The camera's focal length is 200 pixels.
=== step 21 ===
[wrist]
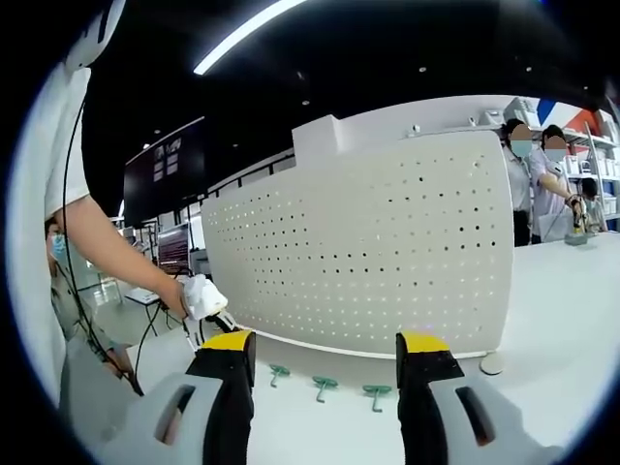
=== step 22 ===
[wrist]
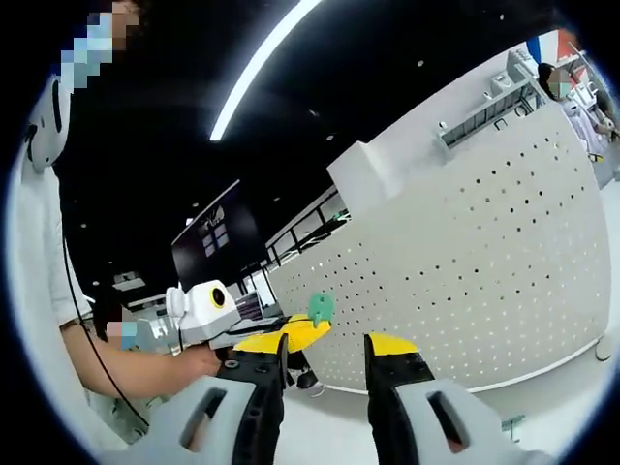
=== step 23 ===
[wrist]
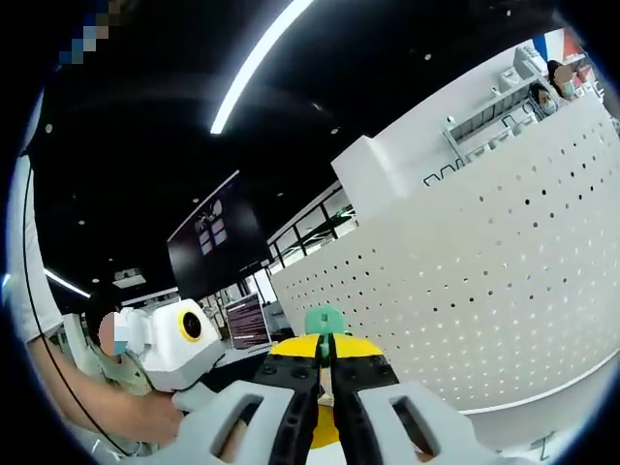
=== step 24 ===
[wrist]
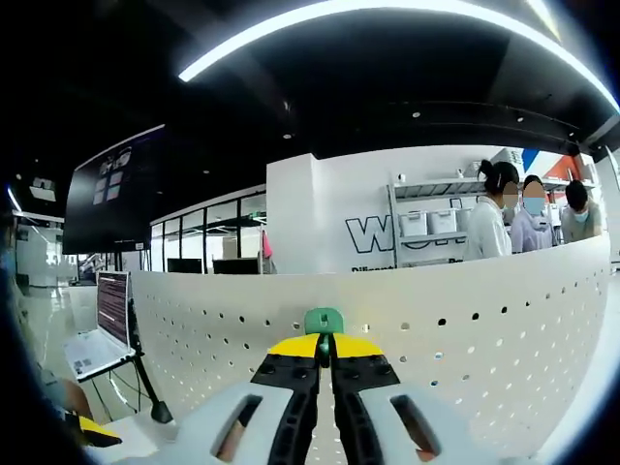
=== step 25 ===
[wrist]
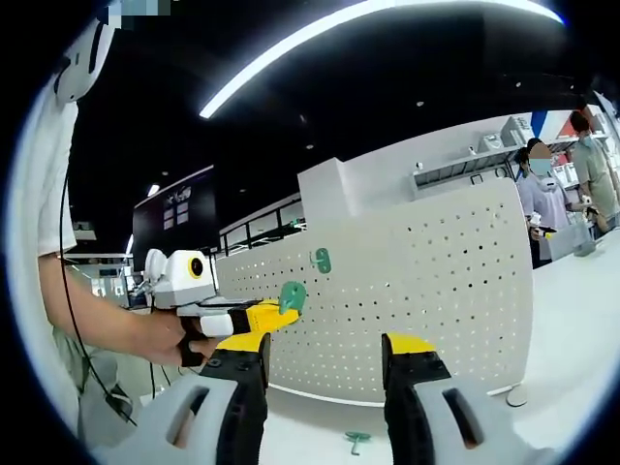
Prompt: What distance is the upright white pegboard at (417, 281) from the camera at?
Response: Close to 28.1 cm.

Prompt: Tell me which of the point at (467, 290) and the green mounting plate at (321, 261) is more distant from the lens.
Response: The farther one is the green mounting plate at (321, 261).

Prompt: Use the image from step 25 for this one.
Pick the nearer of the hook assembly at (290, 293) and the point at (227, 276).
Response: I'd say the hook assembly at (290, 293).

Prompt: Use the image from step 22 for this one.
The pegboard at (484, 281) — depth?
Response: Its depth is about 20.4 cm.

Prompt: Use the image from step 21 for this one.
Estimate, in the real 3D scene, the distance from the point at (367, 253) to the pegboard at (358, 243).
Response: They're about 2.1 cm apart.

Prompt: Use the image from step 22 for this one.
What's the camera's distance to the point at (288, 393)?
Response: I'd estimate 50.4 cm.

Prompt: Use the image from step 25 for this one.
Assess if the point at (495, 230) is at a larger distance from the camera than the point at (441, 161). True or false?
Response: False.

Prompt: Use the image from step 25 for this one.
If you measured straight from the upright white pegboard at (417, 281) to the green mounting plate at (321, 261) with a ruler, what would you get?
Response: Best guess: 16.7 cm.

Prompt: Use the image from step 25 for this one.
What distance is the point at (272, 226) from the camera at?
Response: It's about 432.4 cm away.

